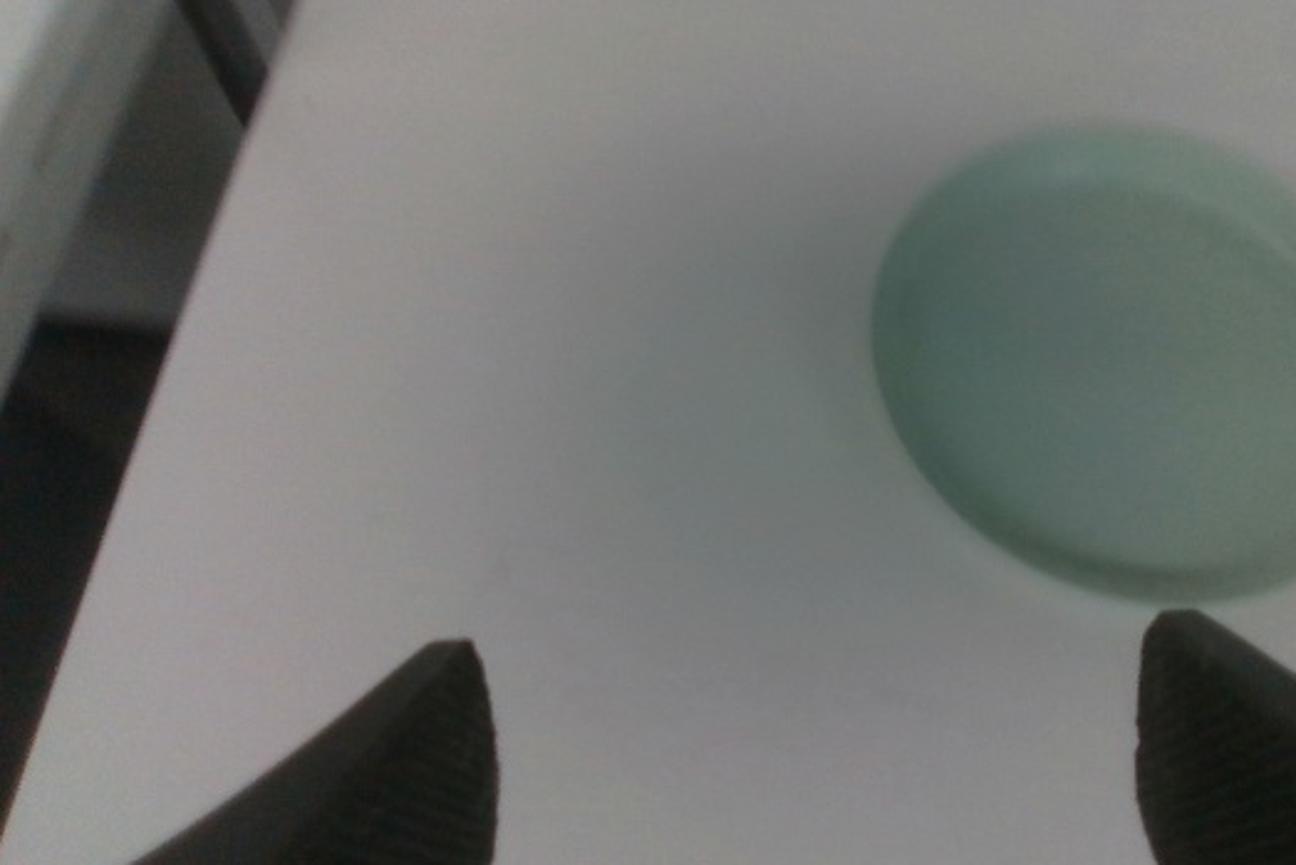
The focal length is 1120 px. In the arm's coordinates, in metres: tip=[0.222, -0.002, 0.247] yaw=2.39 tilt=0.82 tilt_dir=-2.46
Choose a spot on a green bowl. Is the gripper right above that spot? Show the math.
Green bowl: pixel (1138, 358)
Where the gripper would land: below the picture
Offset right in the picture ≈ 0.149 m
Offset up in the picture ≈ 0.165 m
Picture right, in the arm's axes = (cos(yaw), sin(yaw)) = (cos(2.39), sin(2.39)) = (-0.731, 0.683)
Picture up, in the arm's axes = (-sin(yaw), cos(yaw)) = (-0.683, -0.731)
Move = offset right × picture right + offset up × picture up = 0.149 × (-0.731, 0.683) + 0.165 × (-0.683, -0.731) = (-0.222, -0.019) m
Target = tip + move = (0.222, -0.002) + (-0.222, -0.019) = (0.000, -0.021) m
Distance to move = √((-0.222)² + (-0.019)²) = 0.223 m
Lined up (within 0.02 m)? 0.223 ≥ 0.02, so no
